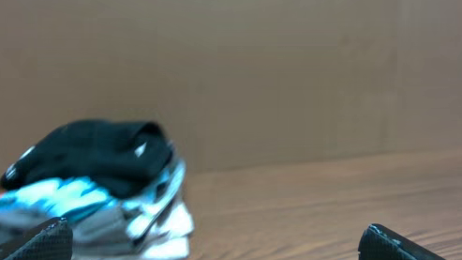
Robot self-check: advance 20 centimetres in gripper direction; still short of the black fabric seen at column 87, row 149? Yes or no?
yes
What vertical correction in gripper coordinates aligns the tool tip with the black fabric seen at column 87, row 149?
down by 15.0 centimetres
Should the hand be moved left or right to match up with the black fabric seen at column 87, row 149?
left
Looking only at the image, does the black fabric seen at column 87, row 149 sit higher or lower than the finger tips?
higher
